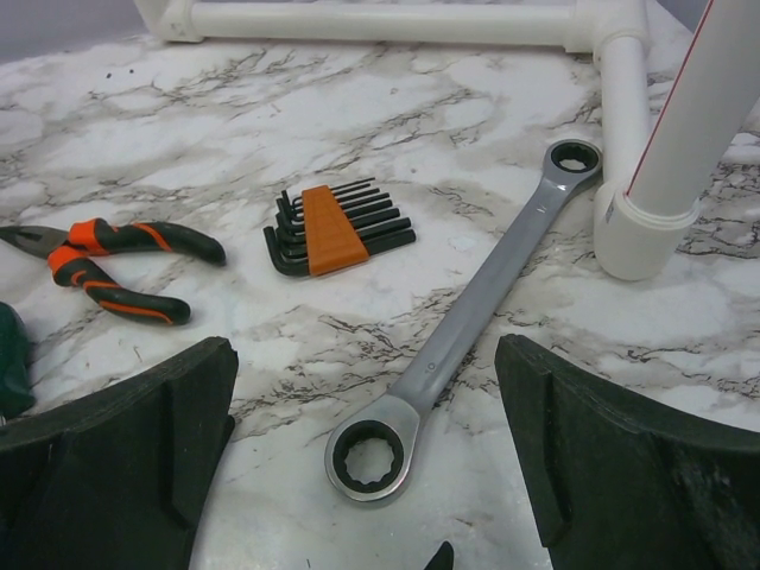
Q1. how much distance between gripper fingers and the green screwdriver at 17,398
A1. 18.1 centimetres.

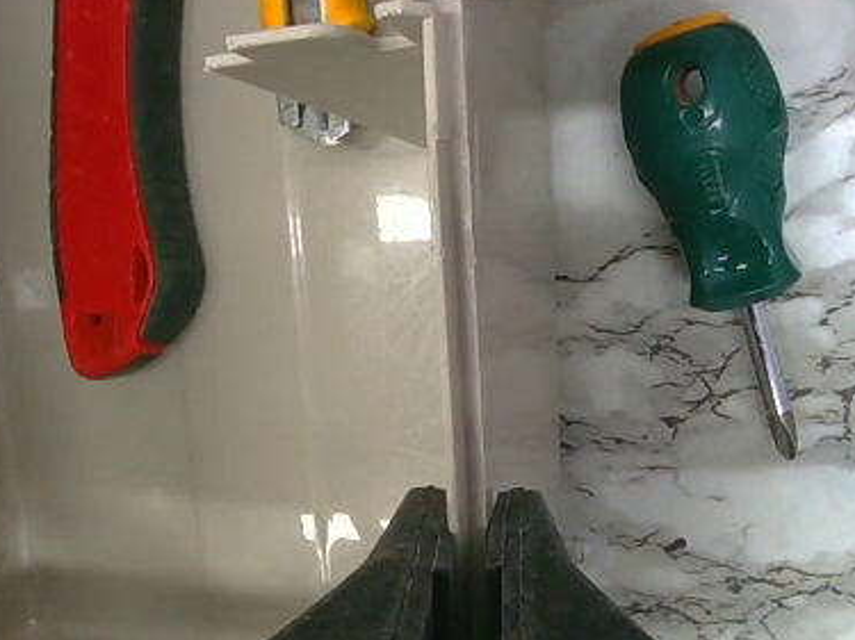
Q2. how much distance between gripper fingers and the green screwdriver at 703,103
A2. 9.4 centimetres.

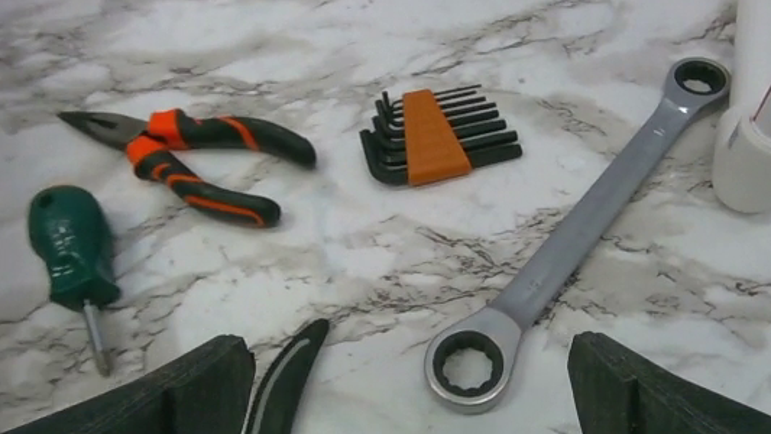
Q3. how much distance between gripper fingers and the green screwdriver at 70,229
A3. 19.6 centimetres.

